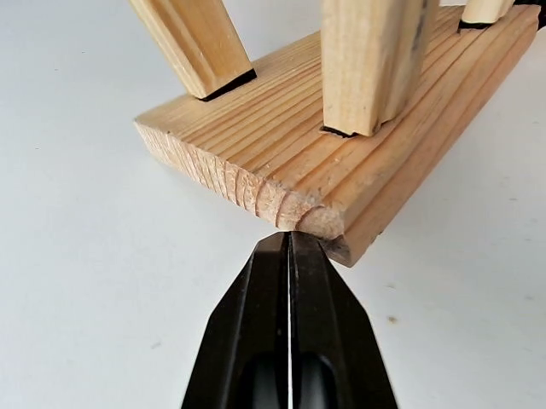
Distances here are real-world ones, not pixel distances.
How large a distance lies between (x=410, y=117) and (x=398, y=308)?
8.3cm

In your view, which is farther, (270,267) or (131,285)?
(131,285)

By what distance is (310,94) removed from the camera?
0.448 feet

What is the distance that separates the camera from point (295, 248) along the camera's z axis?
7.9 centimetres

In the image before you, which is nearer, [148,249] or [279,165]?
[279,165]

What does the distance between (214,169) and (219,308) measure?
0.07 m

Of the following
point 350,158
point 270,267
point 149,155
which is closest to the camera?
point 270,267

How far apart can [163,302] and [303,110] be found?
10.9 centimetres

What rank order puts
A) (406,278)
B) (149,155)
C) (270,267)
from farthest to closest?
(149,155) → (406,278) → (270,267)

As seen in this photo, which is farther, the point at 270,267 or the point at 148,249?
the point at 148,249

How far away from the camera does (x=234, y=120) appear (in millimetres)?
129

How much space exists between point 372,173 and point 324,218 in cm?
2.4

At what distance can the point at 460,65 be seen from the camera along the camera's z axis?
14.3 centimetres

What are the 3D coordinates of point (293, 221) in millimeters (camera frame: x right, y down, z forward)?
(4, 0, 97)

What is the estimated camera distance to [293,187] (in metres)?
0.09

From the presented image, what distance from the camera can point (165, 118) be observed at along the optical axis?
0.459 feet

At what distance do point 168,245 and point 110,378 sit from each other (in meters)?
0.06

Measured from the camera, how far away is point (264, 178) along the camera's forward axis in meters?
0.10

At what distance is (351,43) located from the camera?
0.269 feet

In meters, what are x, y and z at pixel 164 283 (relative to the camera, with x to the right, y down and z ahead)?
(-0.053, 0.028, 0.117)

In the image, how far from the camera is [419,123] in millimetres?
109

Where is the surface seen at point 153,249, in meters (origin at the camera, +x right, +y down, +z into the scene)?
(-0.062, 0.013, 0.125)

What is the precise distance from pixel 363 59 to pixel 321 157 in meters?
0.03
